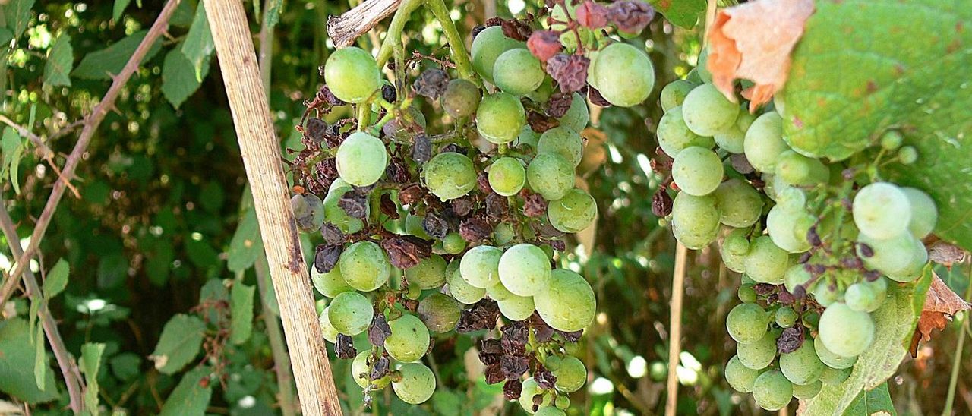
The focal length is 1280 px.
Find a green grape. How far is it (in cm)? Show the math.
Position in the image: (622, 74)
Edges: (597, 55), (649, 93)
Span in the image = √((649 - 597)² + (93 - 55)²) = 64 px
True span ≈ 1.5 cm
Distance from the camera = focal length · true span / span in the image = 1280 · 1.5 / 64 = 30.0 cm
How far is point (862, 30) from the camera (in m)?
0.274
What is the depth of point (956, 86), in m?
0.278
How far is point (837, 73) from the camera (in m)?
0.275
